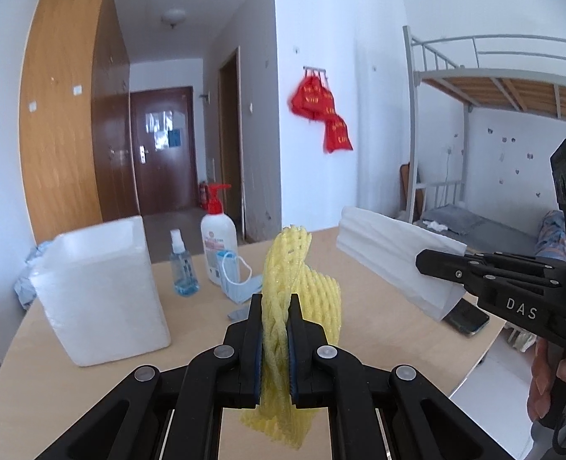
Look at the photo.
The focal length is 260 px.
Prompt: Would you say the point at (246, 246) or the point at (230, 91) is farther from the camera?
Options: the point at (246, 246) | the point at (230, 91)
Response: the point at (230, 91)

Prompt: Between the point at (246, 246) and the point at (286, 238), how far is it?
Options: 1.3 metres | 0.6 metres | 0.8 metres | 0.4 metres
Response: 0.6 metres

Prompt: How far does the point at (380, 141) sit from the point at (447, 358)?
Options: 0.6 metres | 2.2 metres | 1.2 metres
Response: 2.2 metres

Prompt: How far do you reckon the point at (430, 146) is from the point at (230, 91)?
Options: 4.5 metres | 2.3 metres
Response: 2.3 metres

Prompt: Say the depth of the point at (430, 146).
Options: 2.2 metres | 8.4 metres | 4.3 metres | 16.5 metres
Response: 2.2 metres

